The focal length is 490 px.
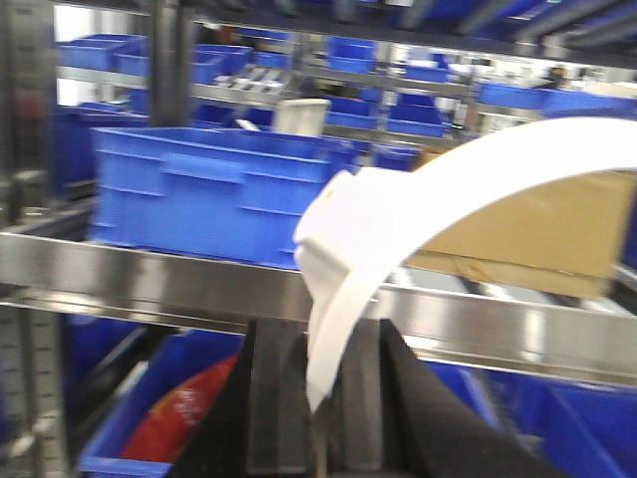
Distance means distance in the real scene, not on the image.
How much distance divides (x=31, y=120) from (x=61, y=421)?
1.665 ft

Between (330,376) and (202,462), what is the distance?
3.1 cm

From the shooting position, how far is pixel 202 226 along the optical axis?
668mm

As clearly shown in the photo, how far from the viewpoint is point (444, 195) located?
0.097m

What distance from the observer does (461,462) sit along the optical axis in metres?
0.069

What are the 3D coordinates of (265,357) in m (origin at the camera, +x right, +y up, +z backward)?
(-0.011, -0.027, -0.099)

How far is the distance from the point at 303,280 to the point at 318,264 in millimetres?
515

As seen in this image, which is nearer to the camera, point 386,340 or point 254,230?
point 386,340

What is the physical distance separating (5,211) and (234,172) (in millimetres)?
279

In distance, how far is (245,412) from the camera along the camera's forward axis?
84 mm

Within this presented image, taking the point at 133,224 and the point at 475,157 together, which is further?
the point at 133,224

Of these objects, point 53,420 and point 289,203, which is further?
point 53,420

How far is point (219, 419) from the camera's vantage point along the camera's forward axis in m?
0.084

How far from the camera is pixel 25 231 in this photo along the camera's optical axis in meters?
0.637

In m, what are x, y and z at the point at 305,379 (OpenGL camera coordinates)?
(-0.003, -0.030, -0.096)

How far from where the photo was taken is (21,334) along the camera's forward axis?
636 millimetres

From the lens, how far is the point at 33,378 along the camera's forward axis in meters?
0.709

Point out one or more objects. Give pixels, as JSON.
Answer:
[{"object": "red packet", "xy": [184, 418]}]
